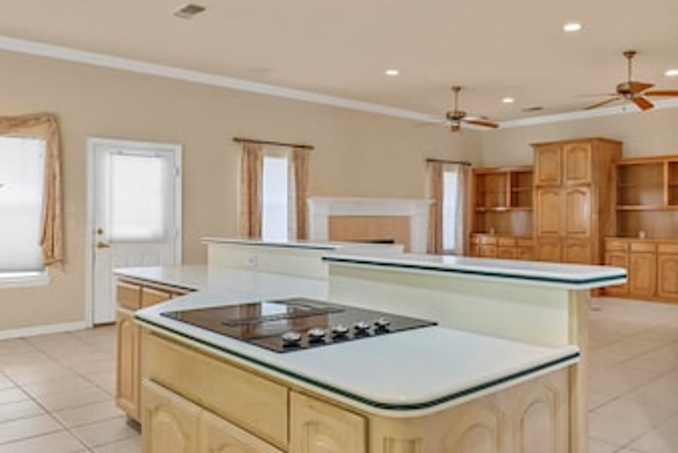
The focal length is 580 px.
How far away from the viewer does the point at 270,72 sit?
6895 mm

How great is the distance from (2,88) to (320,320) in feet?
17.0

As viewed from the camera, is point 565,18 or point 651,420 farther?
point 565,18

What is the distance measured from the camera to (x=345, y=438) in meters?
1.27

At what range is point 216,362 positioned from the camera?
5.63 ft

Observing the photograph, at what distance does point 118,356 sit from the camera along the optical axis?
143 inches

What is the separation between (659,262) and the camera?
6980mm

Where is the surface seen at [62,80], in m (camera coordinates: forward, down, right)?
(6.20, -1.48, -2.73)

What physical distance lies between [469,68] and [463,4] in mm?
2027

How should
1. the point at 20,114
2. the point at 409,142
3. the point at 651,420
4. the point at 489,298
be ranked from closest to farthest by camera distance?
the point at 489,298 < the point at 651,420 < the point at 20,114 < the point at 409,142

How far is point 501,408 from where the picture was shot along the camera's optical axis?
4.49 ft

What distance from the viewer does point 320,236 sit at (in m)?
7.84

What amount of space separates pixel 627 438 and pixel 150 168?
18.1 feet

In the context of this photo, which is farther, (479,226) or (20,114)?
(479,226)

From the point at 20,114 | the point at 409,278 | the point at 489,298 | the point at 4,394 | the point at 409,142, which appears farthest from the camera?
the point at 409,142

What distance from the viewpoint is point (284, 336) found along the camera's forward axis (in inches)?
66.3

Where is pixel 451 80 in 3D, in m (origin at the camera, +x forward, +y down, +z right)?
(7.00, -1.81, 1.42)

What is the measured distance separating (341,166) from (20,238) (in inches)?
158

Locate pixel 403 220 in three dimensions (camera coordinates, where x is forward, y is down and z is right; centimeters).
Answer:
(890, -10, 104)

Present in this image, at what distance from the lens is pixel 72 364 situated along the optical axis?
508 centimetres

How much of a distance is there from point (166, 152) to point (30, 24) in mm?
1866

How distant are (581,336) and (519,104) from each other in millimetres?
7349

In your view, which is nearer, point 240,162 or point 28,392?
point 28,392
